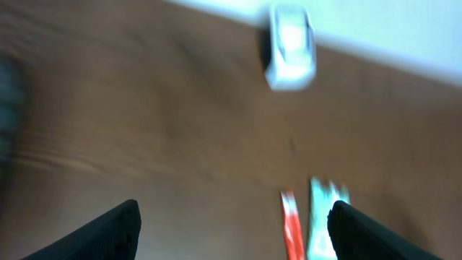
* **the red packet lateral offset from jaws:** right by 10.7 cm
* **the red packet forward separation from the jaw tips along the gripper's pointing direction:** 22.4 cm
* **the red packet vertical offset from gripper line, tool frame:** down by 26.6 cm
